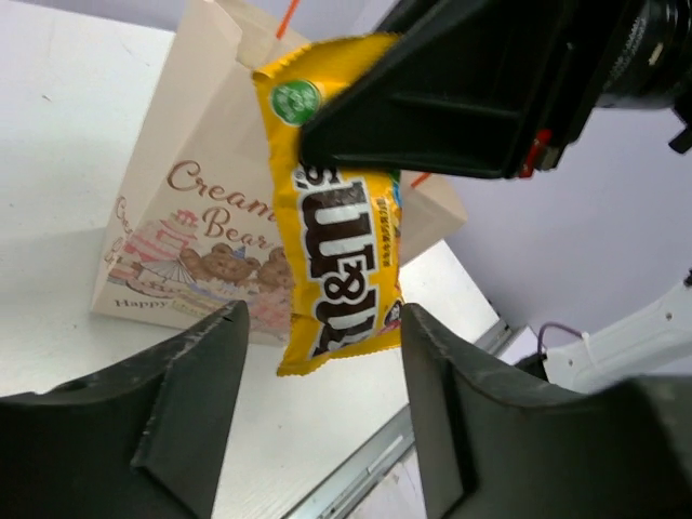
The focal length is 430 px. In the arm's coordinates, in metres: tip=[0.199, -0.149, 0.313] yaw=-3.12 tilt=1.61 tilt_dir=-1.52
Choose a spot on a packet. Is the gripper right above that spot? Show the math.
Packet: pixel (337, 215)
Going straight down, the gripper lands at: (304, 326)
Error right in the image ≈ -0.008 m (measured parallel to the ground, though from here the point appears right of the landing spot)
Error up in the image ≈ 0.024 m
Image right, in the arm's axes = (cos(yaw), sin(yaw)) = (cos(-3.12), sin(-3.12)) = (-1.000, -0.022)
Image up, in the arm's axes = (-sin(yaw), cos(yaw)) = (0.022, -1.000)
Move = error right * image right + error up * image up = -0.008 * (-1.000, -0.022) + 0.024 * (0.022, -1.000) = (0.009, -0.024) m
New position = tip + move = (0.199, -0.149) + (0.009, -0.024) = (0.208, -0.173) m
Distance to move = sqrt(0.009^2 + (-0.024)^2) = 0.026 m
Lined up (within 0.02 m)? 0.026 >= 0.02, so no
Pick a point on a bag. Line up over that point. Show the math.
Bag: pixel (193, 243)
Going straight down, the gripper lands at: (304, 326)
Error right in the image ≈ -0.027 m
Error up in the image ≈ 0.140 m
Image right, in the arm's axes = (cos(yaw), sin(yaw)) = (cos(-3.12), sin(-3.12)) = (-1.000, -0.022)
Image up, in the arm's axes = (-sin(yaw), cos(yaw)) = (0.022, -1.000)
Move = error right * image right + error up * image up = -0.027 * (-1.000, -0.022) + 0.140 * (0.022, -1.000) = (0.030, -0.139) m
New position = tip + move = (0.199, -0.149) + (0.030, -0.139) = (0.229, -0.288) m
Distance to move = sqrt(0.030^2 + (-0.139)^2) = 0.142 m
Already lined up (within 0.02 m)? 0.142 >= 0.02, so no
